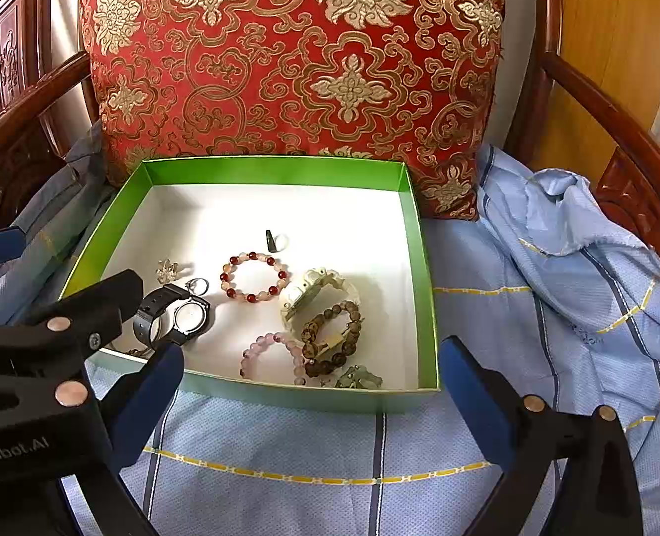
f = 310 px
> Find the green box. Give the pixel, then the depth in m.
(423, 278), 0.20 m
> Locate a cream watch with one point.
(313, 295)
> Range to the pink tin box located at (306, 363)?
no pink tin box in this image
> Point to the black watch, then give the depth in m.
(173, 317), 0.25 m
